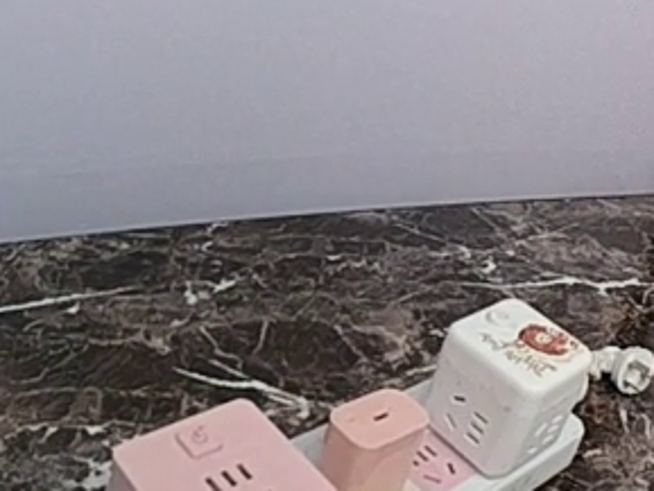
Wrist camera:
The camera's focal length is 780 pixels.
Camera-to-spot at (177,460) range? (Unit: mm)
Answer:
approximately 251mm
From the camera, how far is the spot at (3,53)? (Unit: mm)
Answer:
approximately 494mm
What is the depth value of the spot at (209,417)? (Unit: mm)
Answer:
approximately 272mm
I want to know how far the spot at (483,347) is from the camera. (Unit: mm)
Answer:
approximately 342mm
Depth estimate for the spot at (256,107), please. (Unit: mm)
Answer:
approximately 607mm
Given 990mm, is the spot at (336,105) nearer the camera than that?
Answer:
yes
